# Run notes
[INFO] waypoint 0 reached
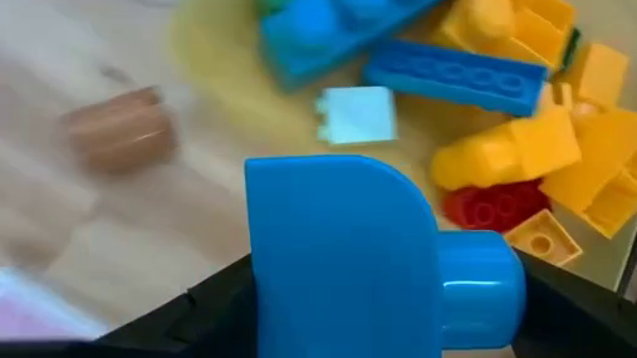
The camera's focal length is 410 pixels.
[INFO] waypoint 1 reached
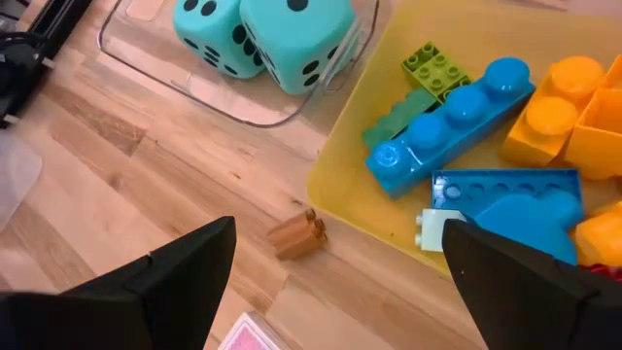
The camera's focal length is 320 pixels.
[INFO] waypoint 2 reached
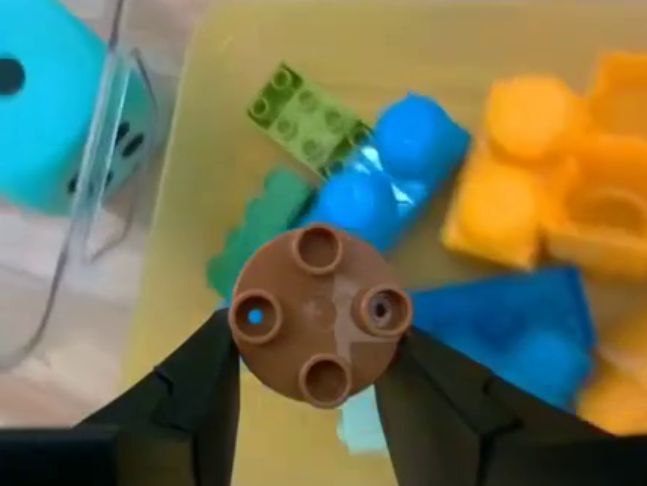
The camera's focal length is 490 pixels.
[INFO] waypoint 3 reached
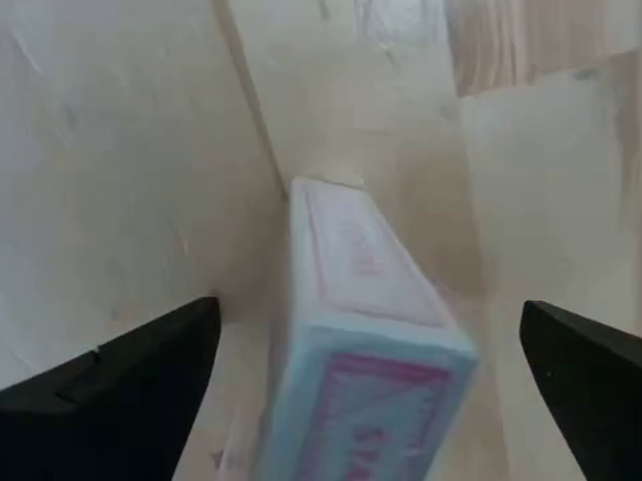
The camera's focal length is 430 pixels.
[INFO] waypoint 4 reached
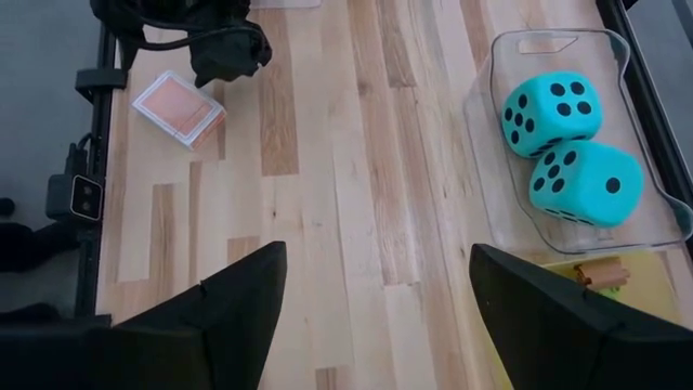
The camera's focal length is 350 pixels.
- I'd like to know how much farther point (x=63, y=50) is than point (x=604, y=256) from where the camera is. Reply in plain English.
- Around 41.2 inches deeper.
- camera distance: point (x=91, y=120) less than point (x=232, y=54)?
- Nope
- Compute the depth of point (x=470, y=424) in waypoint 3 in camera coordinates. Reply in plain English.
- It's 5.2 inches away.
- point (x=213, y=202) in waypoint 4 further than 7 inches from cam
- Yep
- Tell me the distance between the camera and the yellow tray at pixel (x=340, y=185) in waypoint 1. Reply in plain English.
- Approximately 10.7 inches.
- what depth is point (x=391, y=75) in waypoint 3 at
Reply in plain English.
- Approximately 3.8 inches.
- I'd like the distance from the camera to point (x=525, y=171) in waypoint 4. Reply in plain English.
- I'd estimate 18.4 inches.
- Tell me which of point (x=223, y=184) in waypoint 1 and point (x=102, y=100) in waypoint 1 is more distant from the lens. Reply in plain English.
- Looks like point (x=102, y=100) in waypoint 1.
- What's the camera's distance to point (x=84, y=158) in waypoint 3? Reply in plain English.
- About 3.8 inches from the camera.
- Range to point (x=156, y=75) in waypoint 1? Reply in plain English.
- About 16.8 inches.
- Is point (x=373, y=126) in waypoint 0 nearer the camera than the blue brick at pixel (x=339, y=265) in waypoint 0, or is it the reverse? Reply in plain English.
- That would be the blue brick at pixel (x=339, y=265) in waypoint 0.
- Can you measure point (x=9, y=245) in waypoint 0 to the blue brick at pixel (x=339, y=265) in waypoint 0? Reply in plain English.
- They're about 8.0 inches apart.
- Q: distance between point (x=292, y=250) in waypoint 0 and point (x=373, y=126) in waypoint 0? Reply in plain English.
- They're about 6.5 inches apart.
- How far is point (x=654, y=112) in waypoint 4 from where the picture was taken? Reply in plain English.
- Approximately 19.3 inches.
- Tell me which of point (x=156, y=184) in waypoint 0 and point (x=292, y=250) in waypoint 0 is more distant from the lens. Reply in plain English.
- Point (x=156, y=184) in waypoint 0, I'd say.
